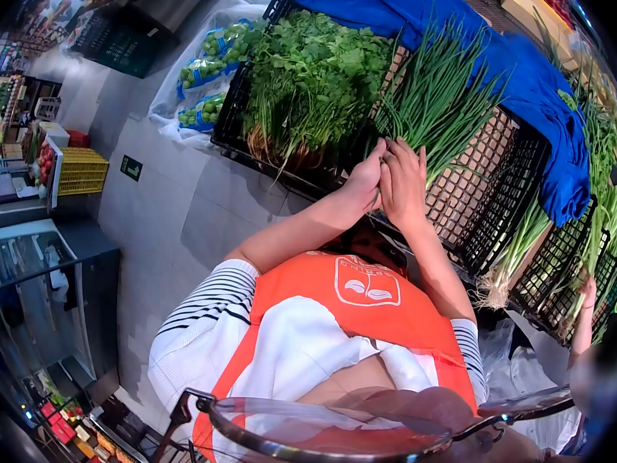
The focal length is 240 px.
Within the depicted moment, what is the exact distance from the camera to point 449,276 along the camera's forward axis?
1.109ft

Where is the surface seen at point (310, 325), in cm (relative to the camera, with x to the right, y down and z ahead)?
(0.2, 7.8, 18.5)

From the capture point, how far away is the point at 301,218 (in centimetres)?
33.8

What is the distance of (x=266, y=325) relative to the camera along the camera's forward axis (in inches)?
7.23

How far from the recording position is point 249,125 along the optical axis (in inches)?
18.74

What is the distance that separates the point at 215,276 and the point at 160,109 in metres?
0.832

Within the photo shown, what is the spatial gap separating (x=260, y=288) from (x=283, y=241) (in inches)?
4.22

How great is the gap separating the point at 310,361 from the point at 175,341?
4.56 inches

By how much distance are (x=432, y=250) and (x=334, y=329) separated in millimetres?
238

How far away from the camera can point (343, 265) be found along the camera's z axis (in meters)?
0.296

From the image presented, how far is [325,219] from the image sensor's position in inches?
13.00

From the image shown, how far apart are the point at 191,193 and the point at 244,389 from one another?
160.6cm

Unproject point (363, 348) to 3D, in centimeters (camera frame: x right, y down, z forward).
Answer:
(4.6, 9.5, 17.3)

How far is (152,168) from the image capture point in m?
1.517

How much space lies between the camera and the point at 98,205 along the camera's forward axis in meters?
1.588

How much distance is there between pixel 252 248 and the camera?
358 millimetres

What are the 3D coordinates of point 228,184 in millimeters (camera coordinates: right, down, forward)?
(-511, -302, 1436)
